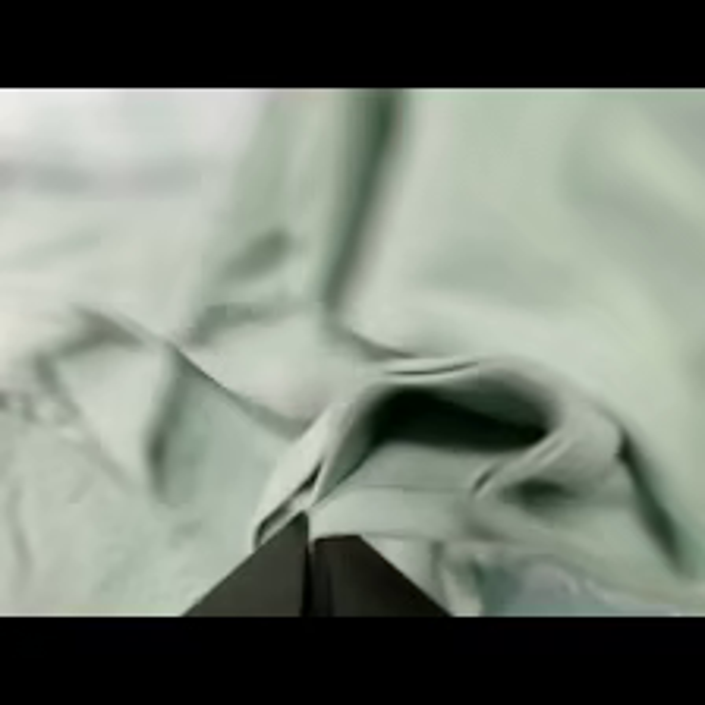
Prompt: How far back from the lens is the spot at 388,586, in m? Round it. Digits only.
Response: 0.14

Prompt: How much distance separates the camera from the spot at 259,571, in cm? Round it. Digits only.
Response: 15

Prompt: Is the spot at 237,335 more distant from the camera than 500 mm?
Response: no

